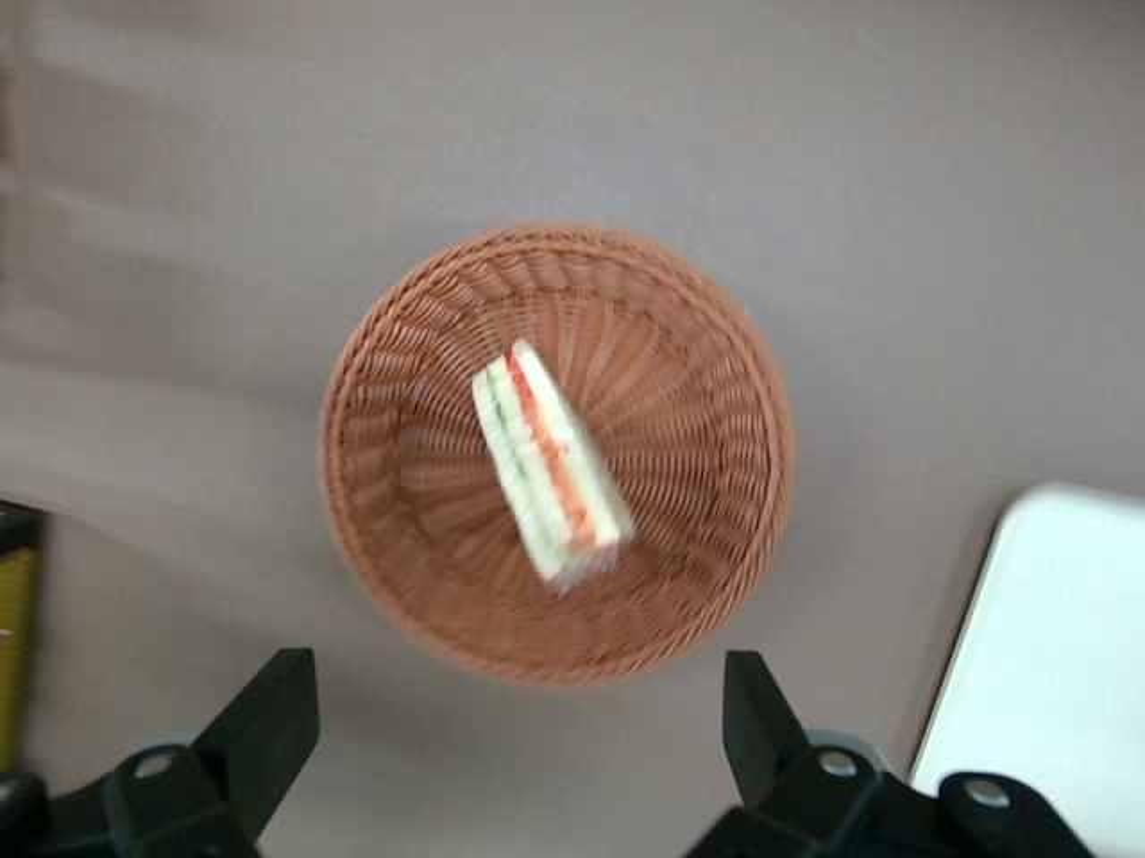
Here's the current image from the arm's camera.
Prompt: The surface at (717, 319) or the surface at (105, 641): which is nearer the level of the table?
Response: the surface at (105, 641)

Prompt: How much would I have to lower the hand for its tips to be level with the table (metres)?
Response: 0.322 meters

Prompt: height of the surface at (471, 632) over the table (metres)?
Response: 0.040 meters

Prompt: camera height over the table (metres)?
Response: 0.472 meters

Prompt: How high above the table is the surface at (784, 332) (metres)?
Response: 0.000 meters

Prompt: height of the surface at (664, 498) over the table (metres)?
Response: 0.015 meters

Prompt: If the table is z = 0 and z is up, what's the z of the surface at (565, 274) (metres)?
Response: 0.033 meters

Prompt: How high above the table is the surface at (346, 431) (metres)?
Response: 0.049 meters

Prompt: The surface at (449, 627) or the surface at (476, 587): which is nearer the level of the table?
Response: the surface at (476, 587)

